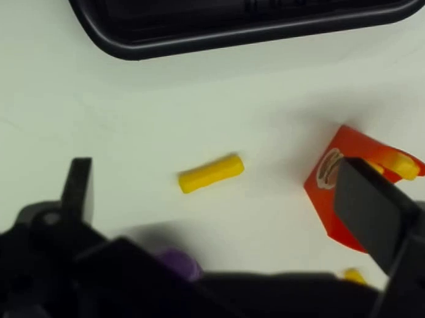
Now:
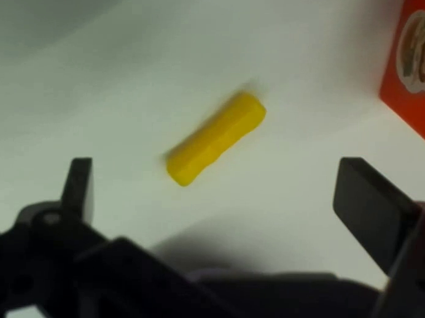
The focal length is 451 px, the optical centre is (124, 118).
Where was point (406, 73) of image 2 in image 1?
[320, 176]
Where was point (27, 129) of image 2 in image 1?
[114, 129]
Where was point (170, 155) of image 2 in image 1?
[182, 174]
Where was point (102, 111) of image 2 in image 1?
[157, 135]
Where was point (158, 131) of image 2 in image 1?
[181, 158]
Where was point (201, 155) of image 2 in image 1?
[200, 180]
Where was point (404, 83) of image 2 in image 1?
[317, 181]
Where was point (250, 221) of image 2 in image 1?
[209, 231]
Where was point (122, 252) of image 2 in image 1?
on the gripper
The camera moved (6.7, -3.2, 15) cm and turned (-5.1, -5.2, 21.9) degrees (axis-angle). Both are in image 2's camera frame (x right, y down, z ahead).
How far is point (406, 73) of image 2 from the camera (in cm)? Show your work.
In image 1: (320, 176)
Lens distortion: small
Without the rotation = (320, 176) rotated by (5.1, 5.2, -21.9) degrees = (370, 50)
Disparity in x = 370 - 406 = -36 px
Pixels from centre = 370 - 124 = 246 px
Depth = (focal length * move right - pixels from centre * move ahead) / disparity = (451 * 6.7 - 246 * 15) / (-36) = (3021.7 - 3690) / (-36) = -668.3 / (-36) = 18.6 cm
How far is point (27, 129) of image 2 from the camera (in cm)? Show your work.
In image 1: (114, 129)
Lens distortion: small
Without the rotation = (114, 129) rotated by (5.1, 5.2, -21.9) degrees = (151, 85)
Disparity in x = 151 - 27 = 124 px
Pixels from centre = 151 - 124 = 27 px
Depth = (focal length * move right - pixels from centre * move ahead) / disparity = (451 * 6.7 - 27 * 15) / 124 = (3021.7 - 405) / 124 = 2616.7 / 124 = 21.1 cm
